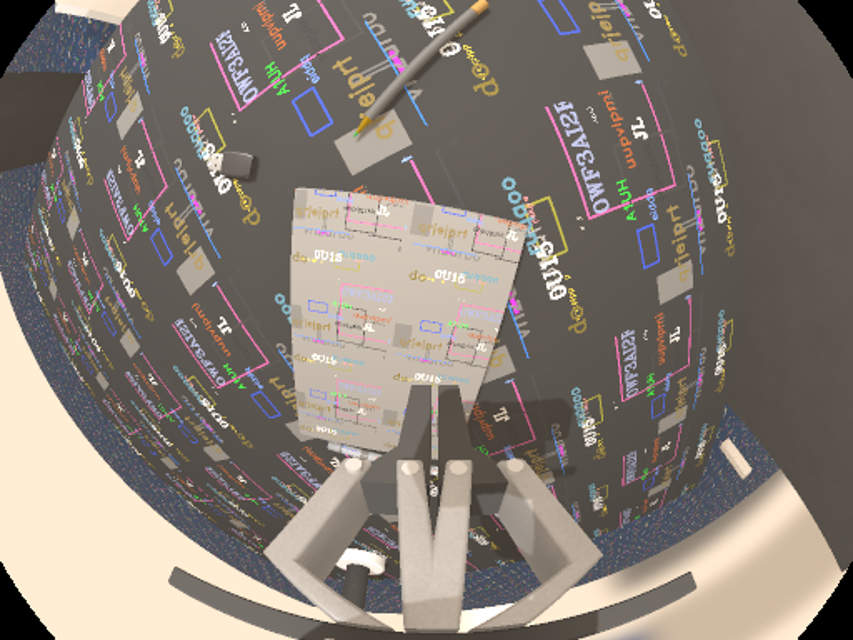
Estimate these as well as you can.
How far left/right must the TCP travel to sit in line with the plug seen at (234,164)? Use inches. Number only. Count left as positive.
5.3
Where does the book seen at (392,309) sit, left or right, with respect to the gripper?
left
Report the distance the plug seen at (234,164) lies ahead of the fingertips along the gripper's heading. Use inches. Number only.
3.7
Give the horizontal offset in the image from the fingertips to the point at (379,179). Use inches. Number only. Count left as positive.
1.4
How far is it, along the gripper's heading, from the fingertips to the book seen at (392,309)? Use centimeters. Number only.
9.0
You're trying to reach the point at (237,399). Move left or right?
left
